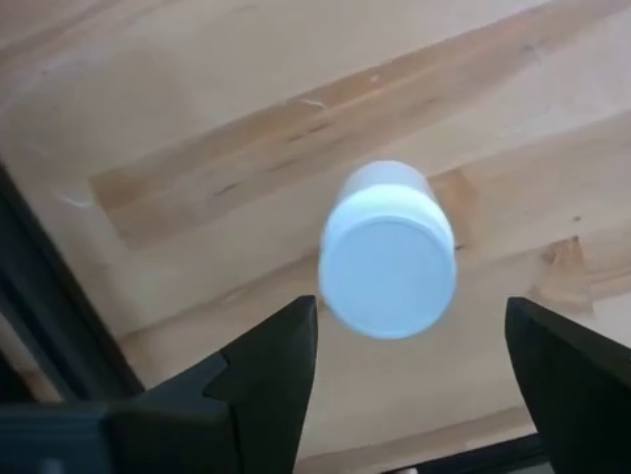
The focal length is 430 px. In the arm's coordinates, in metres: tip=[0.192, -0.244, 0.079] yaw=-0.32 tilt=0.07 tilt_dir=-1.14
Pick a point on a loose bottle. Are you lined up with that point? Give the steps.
Loose bottle: pixel (387, 267)
Where the gripper would land: (413, 316)
Offset right in the image ≈ -0.008 m
Offset up in the image ≈ 0.013 m
Image right, in the arm's axes = (cos(yaw), sin(yaw)) = (cos(-0.32), sin(-0.32)) = (0.949, -0.315)
Image up, in the arm's axes = (-sin(yaw), cos(yaw)) = (0.315, 0.949)
Move = offset right × image right + offset up × image up = -0.008 × (0.949, -0.315) + 0.013 × (0.315, 0.949) = (-0.003, 0.015) m
Goal = tip + move = (0.192, -0.244) + (-0.003, 0.015) = (0.189, -0.229) m
Distance to move = √((-0.003)² + 0.015²) = 0.015 m
Lined up (within 0.02 m)? 0.015 < 0.02, so yes
